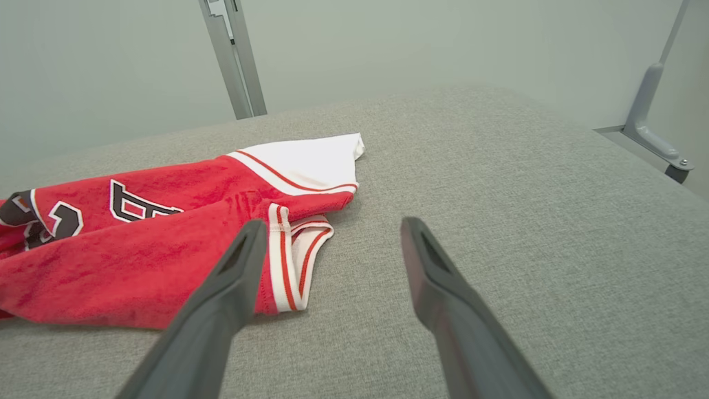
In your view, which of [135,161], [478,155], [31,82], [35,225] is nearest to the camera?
[35,225]

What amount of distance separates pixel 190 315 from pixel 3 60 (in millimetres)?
904

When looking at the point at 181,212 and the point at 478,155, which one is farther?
the point at 478,155

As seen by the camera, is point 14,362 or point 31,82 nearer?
point 14,362

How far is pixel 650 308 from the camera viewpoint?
0.723 ft

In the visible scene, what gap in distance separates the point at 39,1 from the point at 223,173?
25.42 inches

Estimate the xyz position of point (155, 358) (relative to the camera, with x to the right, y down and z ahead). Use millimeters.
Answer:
(-36, 29, 58)

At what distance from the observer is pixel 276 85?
29.71 inches

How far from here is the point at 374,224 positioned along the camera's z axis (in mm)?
274

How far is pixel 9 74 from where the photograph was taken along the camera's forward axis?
0.604 meters

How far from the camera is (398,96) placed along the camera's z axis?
0.506 metres

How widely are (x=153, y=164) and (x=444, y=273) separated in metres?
0.388

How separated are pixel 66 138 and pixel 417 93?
2.563 ft

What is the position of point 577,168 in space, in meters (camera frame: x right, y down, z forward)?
(0.206, -0.028, 0.331)

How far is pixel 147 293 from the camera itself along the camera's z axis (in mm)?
197

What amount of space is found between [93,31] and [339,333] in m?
0.762

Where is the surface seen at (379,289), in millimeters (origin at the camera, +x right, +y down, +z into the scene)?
(16, 61, 229)

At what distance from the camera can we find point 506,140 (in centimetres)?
37.3

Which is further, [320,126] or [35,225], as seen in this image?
[320,126]

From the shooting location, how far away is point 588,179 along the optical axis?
1.039 feet

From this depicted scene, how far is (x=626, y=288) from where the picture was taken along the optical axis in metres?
0.231

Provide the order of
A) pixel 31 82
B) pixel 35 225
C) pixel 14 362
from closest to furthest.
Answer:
pixel 14 362 < pixel 35 225 < pixel 31 82

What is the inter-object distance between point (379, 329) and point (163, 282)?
5.47 inches
